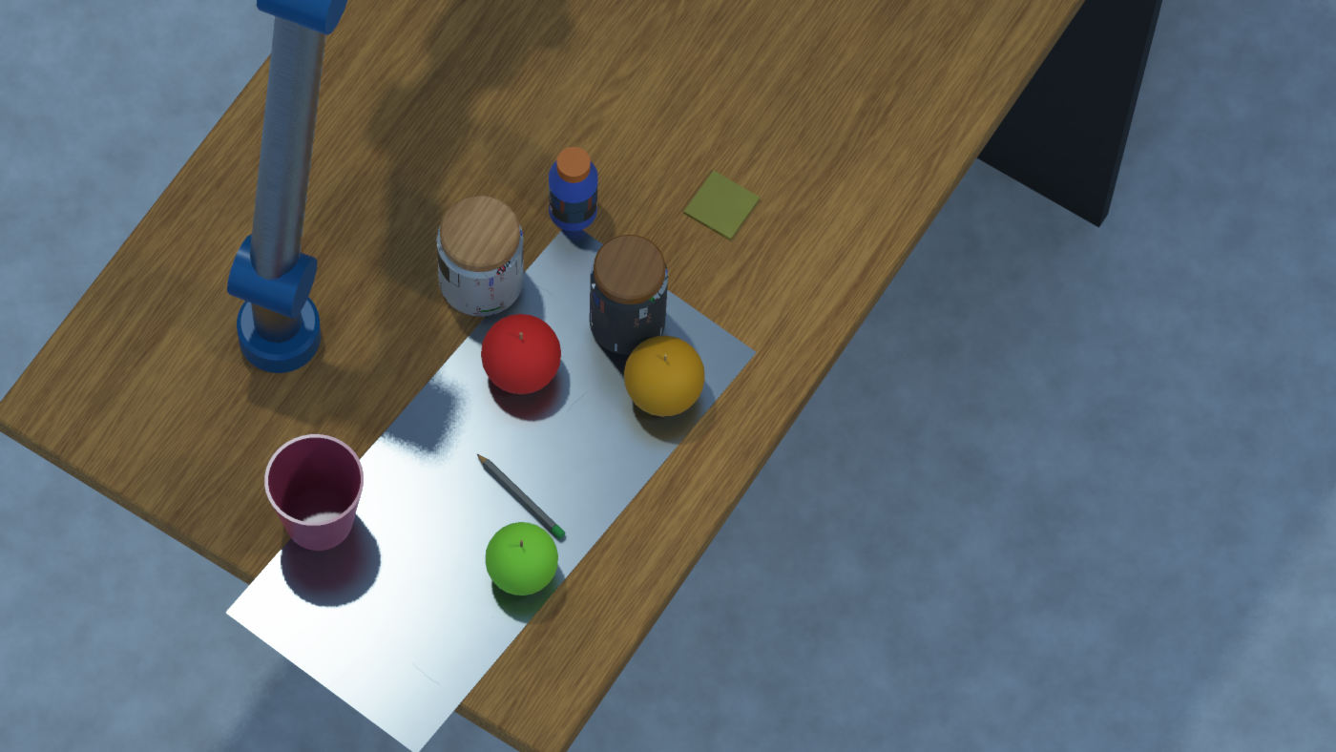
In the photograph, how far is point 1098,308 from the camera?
4.974 metres

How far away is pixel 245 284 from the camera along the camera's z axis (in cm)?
391.2

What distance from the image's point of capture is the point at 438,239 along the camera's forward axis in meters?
3.998

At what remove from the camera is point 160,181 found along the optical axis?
5010mm

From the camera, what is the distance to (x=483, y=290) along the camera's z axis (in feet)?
13.147

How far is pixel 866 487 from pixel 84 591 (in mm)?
850

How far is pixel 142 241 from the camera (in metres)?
4.085

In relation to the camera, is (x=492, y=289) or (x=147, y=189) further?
(x=147, y=189)

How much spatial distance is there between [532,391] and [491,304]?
0.301 feet

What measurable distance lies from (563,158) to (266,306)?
306 millimetres

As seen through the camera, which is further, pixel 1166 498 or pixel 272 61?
pixel 1166 498

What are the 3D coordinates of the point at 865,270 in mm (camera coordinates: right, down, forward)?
(179, -96, 4092)

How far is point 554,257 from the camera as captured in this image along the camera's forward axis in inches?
160.97

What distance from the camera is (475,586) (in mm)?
3952

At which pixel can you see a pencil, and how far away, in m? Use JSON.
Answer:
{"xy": [522, 497], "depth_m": 3.980}

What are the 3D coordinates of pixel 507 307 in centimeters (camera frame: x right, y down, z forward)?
(-14.5, -6.2, 405.8)

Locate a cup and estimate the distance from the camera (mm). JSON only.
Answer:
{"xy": [315, 490], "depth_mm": 3982}

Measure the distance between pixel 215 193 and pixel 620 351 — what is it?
1.328 feet

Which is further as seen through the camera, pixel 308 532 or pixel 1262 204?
pixel 1262 204
